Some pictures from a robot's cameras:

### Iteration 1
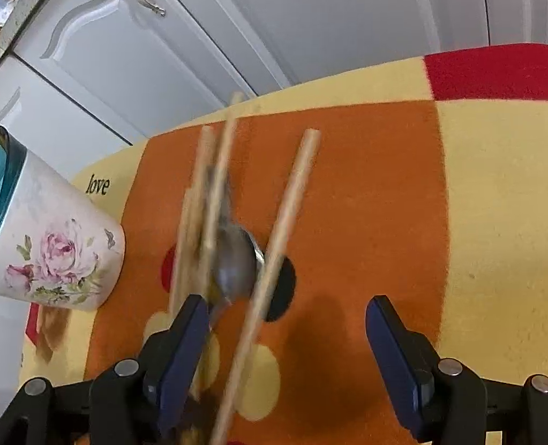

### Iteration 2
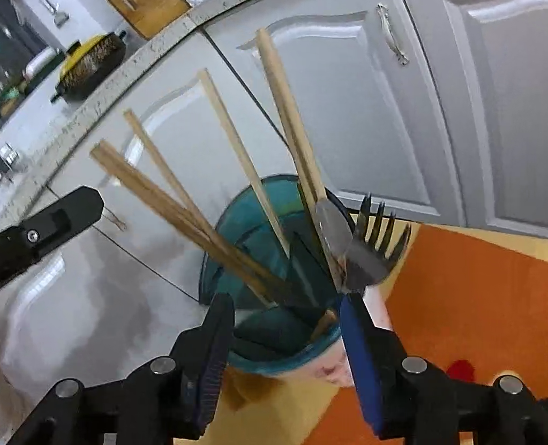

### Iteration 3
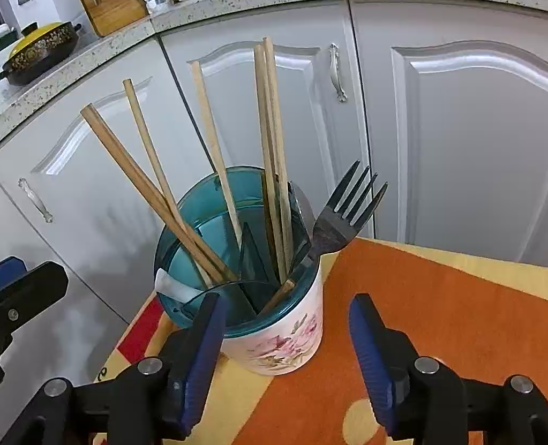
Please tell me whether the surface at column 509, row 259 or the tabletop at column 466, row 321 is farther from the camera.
The surface at column 509, row 259 is the more distant one.
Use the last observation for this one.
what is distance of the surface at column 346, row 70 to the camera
It's 505 mm away.
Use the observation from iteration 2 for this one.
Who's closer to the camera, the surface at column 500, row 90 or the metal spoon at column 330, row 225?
The metal spoon at column 330, row 225, I think.
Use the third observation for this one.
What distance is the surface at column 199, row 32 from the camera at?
I'd estimate 585 mm.
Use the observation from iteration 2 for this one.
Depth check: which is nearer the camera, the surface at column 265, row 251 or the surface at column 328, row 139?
The surface at column 265, row 251 sits closer.
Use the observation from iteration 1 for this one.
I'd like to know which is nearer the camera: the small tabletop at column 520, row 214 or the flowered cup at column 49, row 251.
the small tabletop
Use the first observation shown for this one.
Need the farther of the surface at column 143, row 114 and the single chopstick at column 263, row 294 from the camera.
It would be the surface at column 143, row 114.
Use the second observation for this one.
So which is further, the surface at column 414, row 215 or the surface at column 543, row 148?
The surface at column 414, row 215.
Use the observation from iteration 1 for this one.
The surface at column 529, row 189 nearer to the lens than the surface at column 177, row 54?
yes
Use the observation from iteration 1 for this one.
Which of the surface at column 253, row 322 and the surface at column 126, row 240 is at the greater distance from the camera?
My answer is the surface at column 126, row 240.
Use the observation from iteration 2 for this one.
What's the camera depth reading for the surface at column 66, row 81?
732 mm.
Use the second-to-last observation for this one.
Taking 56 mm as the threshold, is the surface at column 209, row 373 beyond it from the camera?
yes
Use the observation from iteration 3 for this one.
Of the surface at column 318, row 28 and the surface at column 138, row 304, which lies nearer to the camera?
The surface at column 318, row 28, I think.
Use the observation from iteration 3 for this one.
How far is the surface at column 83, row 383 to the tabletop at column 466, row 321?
Roughly 820 mm in a straight line.
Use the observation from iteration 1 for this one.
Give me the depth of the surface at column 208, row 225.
Roughly 202 mm.
